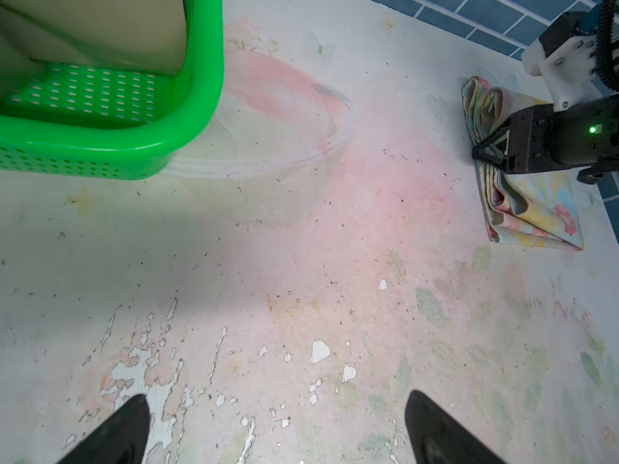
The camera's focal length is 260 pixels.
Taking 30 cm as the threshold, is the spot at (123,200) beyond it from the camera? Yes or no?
no
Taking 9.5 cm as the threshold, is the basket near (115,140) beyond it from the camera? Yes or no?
yes
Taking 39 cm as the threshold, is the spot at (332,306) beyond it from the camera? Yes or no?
no
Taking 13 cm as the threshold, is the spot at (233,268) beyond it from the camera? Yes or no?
yes
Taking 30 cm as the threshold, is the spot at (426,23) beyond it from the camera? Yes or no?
yes
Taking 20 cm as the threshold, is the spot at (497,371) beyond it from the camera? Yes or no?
yes
